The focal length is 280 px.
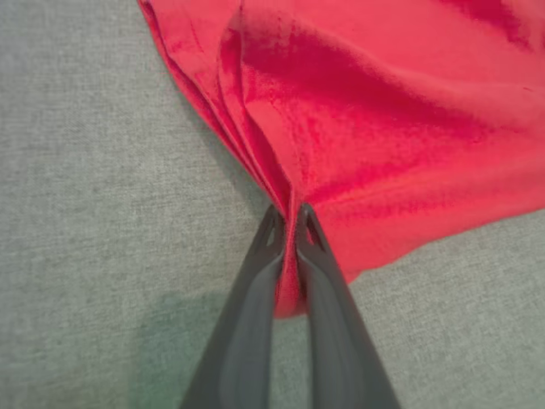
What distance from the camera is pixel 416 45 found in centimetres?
16.1

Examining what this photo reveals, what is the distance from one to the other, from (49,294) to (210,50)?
11.8 cm

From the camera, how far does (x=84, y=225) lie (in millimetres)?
99

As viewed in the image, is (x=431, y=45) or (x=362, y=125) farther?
(x=431, y=45)

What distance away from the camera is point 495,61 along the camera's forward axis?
0.553 ft

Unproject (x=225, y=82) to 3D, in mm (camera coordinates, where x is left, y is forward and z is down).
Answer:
(21, 123, -55)

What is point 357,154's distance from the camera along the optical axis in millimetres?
128

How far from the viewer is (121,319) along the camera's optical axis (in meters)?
0.094

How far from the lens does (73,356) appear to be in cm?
8.8

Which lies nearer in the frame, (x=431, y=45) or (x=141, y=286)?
(x=141, y=286)

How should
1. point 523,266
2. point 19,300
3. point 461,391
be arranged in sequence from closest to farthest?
point 19,300 < point 461,391 < point 523,266

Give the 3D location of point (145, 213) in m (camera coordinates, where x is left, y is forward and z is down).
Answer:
(0.047, 0.105, 0.004)

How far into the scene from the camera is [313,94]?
0.132 m

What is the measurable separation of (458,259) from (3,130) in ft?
0.649

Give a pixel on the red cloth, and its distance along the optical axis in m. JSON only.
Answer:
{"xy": [372, 113], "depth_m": 0.135}

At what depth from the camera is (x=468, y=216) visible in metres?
0.130

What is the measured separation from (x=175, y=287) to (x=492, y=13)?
0.259 m

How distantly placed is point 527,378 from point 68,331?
0.186m
